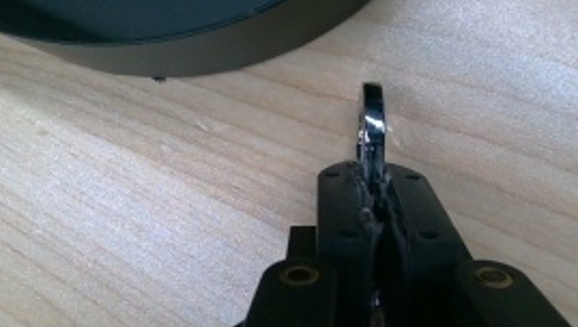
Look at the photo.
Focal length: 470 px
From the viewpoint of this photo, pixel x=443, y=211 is eight centimetres away.
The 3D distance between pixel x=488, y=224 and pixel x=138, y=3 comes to ten centimetres.
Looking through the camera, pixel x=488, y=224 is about ten centimetres away.
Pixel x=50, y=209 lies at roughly twelve centimetres from the camera.
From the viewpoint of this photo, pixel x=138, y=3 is twelve centimetres away.
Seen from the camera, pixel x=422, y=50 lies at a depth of eleven centimetres.
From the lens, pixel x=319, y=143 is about eleven centimetres away.
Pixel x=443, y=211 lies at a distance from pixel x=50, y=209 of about ten centimetres.
